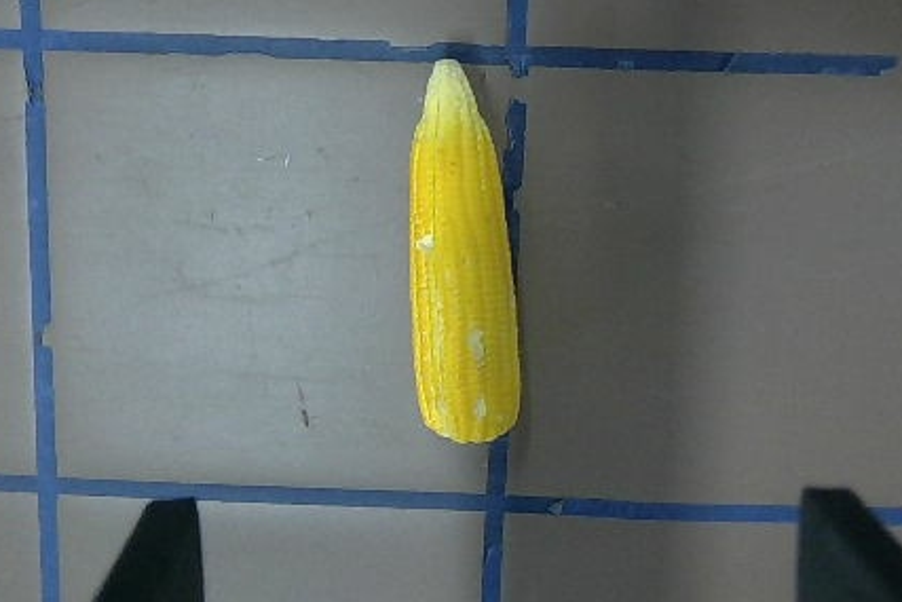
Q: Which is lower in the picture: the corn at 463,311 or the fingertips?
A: the fingertips
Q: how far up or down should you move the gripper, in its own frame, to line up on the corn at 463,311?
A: down: 1.6 inches
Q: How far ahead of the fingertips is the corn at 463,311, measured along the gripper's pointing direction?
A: 11.3 inches
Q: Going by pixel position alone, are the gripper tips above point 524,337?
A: nope
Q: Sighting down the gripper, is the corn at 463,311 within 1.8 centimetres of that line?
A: nope
